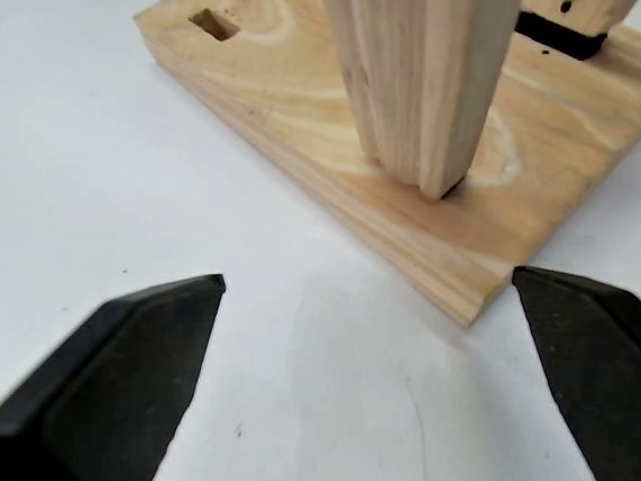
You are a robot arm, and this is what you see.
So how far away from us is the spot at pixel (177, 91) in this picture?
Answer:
around 22.3cm
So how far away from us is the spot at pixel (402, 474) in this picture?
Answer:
around 10.2cm
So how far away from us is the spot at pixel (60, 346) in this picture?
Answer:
around 5.9cm
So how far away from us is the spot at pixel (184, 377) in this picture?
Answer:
around 7.8cm
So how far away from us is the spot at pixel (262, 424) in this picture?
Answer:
around 11.9cm
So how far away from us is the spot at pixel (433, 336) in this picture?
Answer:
around 12.4cm
